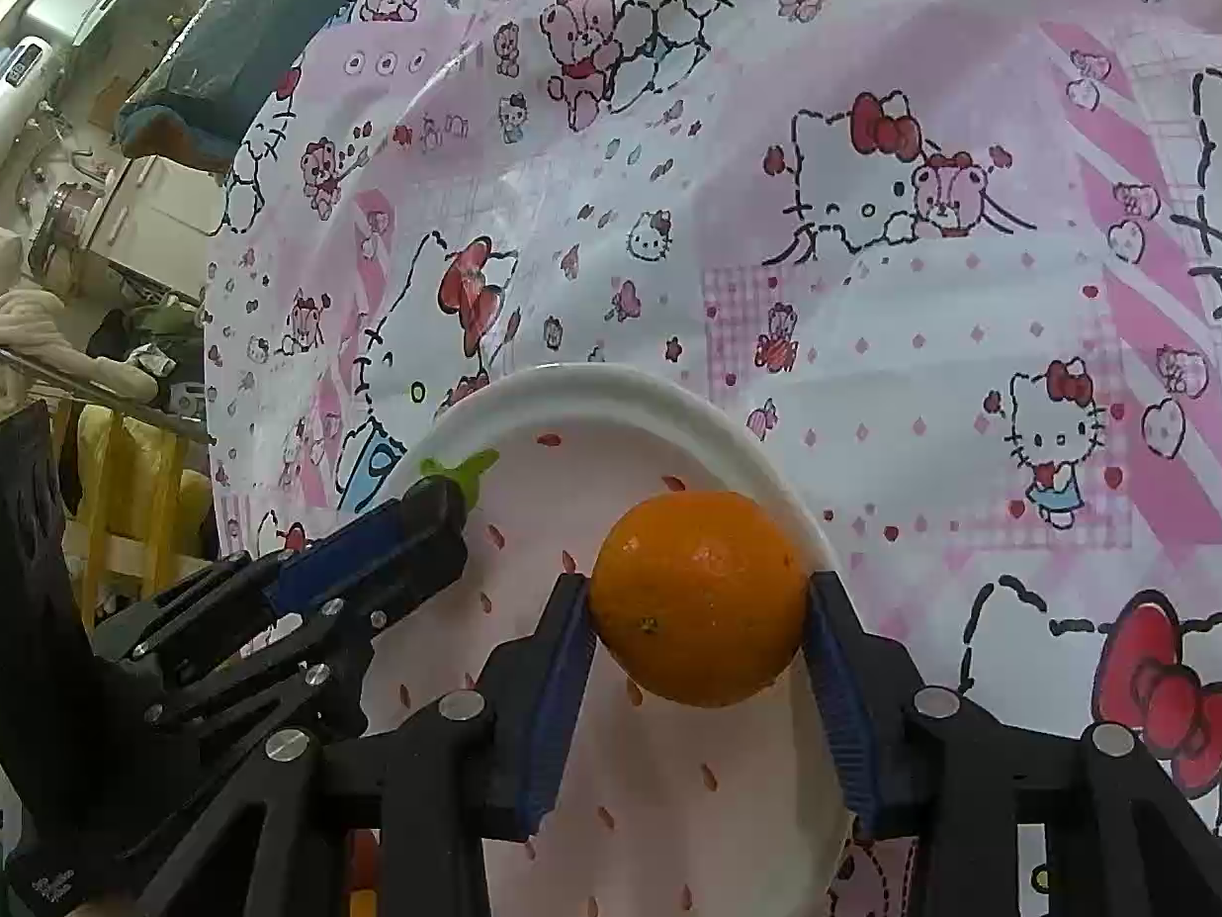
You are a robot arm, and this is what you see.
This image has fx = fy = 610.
With the pink Hello Kitty cloth seen at column 1042, row 150 as reference, camera depth of the orange seen at column 696, row 589: closer.
The plate seen at column 690, row 839 sits, compared with the pink Hello Kitty cloth seen at column 1042, row 150, to the left in the photo.
Relative to the plate seen at column 690, row 839, the orange seen at column 696, row 589 is, in the camera's directions, 0.2 cm to the right, 8.9 cm up and 4.8 cm back.
In image terms, the vertical direction the plate seen at column 690, row 839 must move to reach the pink Hello Kitty cloth seen at column 1042, row 150 is up.
